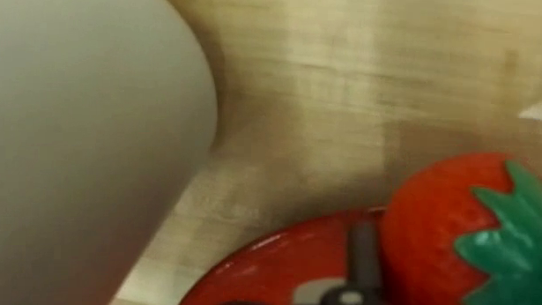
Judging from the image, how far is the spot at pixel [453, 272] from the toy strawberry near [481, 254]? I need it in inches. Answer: 0.3 inches
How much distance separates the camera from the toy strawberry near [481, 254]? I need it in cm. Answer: 12.3 centimetres
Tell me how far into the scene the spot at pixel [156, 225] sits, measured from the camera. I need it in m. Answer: 0.175 metres
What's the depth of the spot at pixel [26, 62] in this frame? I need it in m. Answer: 0.140 metres
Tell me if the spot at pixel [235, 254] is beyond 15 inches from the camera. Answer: No
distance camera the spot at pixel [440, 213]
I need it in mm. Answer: 130 millimetres
